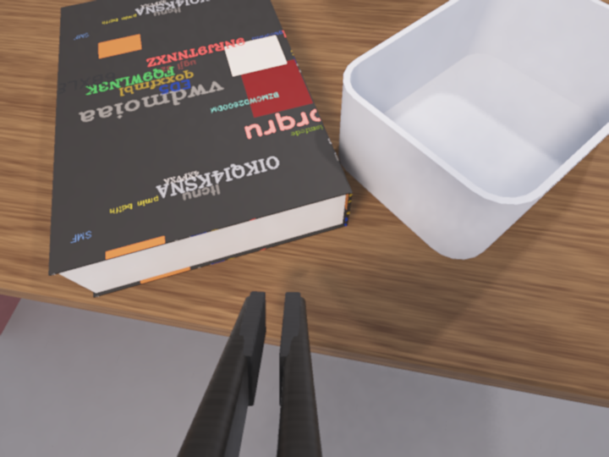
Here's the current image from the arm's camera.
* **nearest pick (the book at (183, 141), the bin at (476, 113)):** The book
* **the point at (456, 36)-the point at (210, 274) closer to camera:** The point at (210, 274)
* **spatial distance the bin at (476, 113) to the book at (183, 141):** 178 mm
